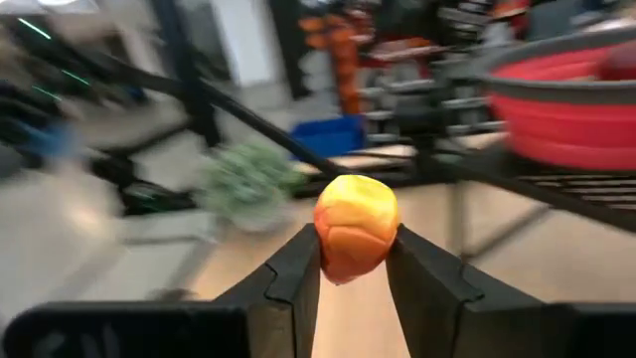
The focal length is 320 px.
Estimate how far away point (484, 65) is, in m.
0.316
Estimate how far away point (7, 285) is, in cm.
195.6
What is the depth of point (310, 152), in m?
0.565
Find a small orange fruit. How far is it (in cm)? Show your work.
Pixel: (357, 239)
Opposite edges: (349, 175), (366, 272)
Span in pixels = sqrt((366 - 349)^2 + (272 - 175)^2) = 98 px
Real span ≈ 3.0 cm
Distance from the camera = focal length * real span / span in pixels = 320 * 3.0 / 98 = 9.8 cm
